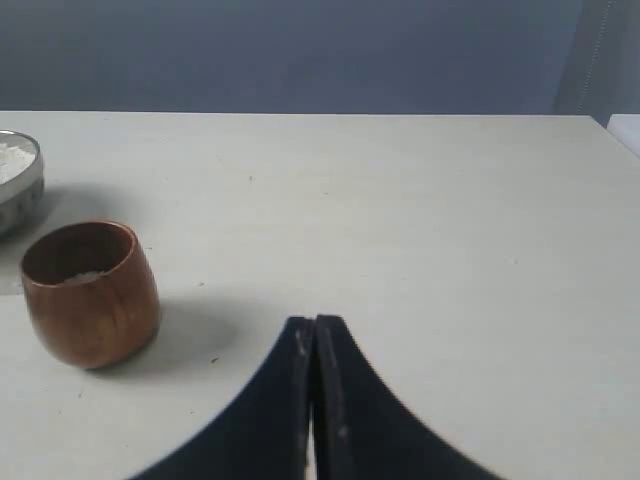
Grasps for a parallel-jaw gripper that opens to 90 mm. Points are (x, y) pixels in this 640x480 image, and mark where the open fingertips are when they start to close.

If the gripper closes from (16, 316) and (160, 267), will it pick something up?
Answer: Yes

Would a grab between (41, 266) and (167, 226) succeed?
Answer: No

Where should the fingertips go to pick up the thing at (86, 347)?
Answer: [[12, 317], [163, 265]]

